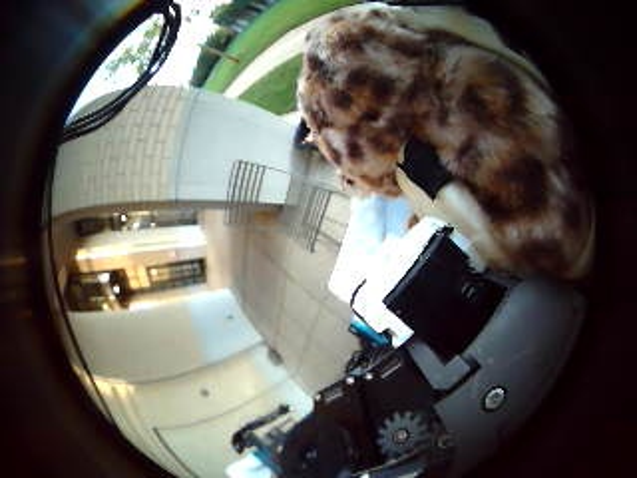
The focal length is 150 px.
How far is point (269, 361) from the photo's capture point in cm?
233.2

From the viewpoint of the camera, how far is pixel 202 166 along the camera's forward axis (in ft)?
2.724

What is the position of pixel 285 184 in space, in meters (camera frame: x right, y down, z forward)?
(-0.303, -0.491, 1.401)

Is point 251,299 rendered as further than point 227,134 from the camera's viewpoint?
Yes

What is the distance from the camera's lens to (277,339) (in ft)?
7.464

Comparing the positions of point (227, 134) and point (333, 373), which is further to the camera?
point (333, 373)

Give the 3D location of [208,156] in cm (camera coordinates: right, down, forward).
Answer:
(-76.5, -55.4, 83.7)

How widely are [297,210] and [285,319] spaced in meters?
1.679

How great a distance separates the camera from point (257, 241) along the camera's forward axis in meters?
2.348

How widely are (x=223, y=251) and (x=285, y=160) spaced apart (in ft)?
11.360

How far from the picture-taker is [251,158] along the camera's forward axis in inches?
42.14

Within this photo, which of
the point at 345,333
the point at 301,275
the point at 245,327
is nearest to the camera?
the point at 345,333

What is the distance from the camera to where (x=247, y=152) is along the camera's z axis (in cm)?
103.1

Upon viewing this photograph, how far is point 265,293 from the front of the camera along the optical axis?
233.3cm

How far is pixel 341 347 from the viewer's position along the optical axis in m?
1.419

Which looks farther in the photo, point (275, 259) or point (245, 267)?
point (245, 267)

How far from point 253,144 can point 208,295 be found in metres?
4.141

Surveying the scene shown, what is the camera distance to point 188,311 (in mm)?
2641

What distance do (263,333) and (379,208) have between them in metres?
3.293

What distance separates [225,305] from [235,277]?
2.862ft

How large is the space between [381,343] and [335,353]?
143.7 centimetres

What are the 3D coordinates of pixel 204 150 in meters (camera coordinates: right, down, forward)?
(-0.785, -0.589, 0.802)

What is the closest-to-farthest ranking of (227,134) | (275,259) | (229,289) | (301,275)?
1. (227,134)
2. (301,275)
3. (275,259)
4. (229,289)
